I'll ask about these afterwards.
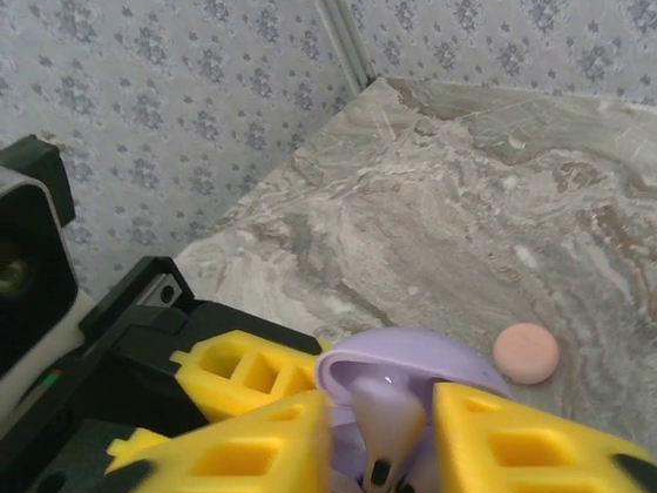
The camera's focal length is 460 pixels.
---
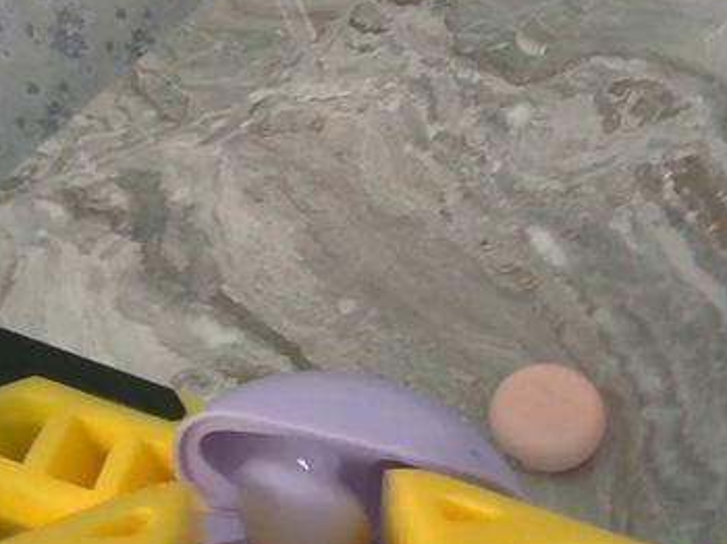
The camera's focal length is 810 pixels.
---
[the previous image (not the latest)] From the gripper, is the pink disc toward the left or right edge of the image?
right

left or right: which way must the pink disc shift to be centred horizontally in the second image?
left

